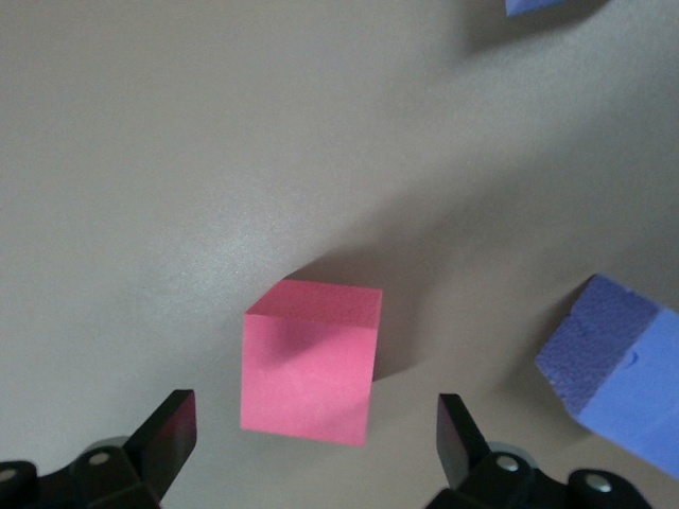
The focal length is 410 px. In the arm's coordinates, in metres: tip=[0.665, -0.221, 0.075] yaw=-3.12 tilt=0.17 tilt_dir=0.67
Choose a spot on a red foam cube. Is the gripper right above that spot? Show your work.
Red foam cube: pixel (310, 333)
Going straight down, the gripper lands at: (326, 387)
Error right in the image ≈ -0.006 m
Error up in the image ≈ 0.026 m
Image right, in the arm's axes = (cos(yaw), sin(yaw)) = (cos(-3.12), sin(-3.12)) = (-1.000, -0.022)
Image up, in the arm's axes = (-sin(yaw), cos(yaw)) = (0.022, -1.000)
Move = error right · image right + error up · image up = -0.006 · (-1.000, -0.022) + 0.026 · (0.022, -1.000) = (0.007, -0.026) m
Goal = tip + move = (0.665, -0.221) + (0.007, -0.026) = (0.672, -0.247) m
Length of the move = √(0.007² + (-0.026)²) = 0.027 m
Lined up (within 0.02 m)? 0.027 ≥ 0.02, so no
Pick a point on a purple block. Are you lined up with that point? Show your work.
Purple block: pixel (609, 361)
Going straight down, the gripper lands at: (326, 387)
Error right in the image ≈ 0.121 m
Error up in the image ≈ 0.013 m
Image right, in the arm's axes = (cos(yaw), sin(yaw)) = (cos(-3.12), sin(-3.12)) = (-1.000, -0.022)
Image up, in the arm's axes = (-sin(yaw), cos(yaw)) = (0.022, -1.000)
Move = error right · image right + error up · image up = 0.121 · (-1.000, -0.022) + 0.013 · (0.022, -1.000) = (-0.121, -0.016) m
Goal = tip + move = (0.665, -0.221) + (-0.121, -0.016) = (0.544, -0.237) m
Length of the move = √((-0.121)² + (-0.016)²) = 0.122 m
Lined up (within 0.02 m)? 0.122 ≥ 0.02, so no
